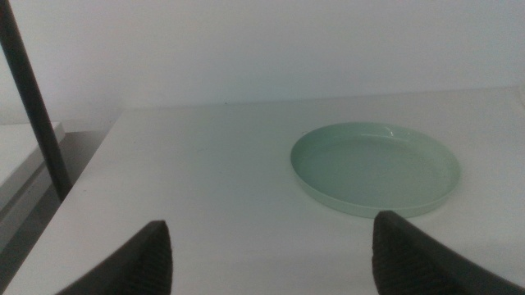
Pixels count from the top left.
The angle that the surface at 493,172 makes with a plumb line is 90°.
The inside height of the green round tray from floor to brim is 15 mm.
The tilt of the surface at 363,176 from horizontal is 0°.
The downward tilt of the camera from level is 29°.
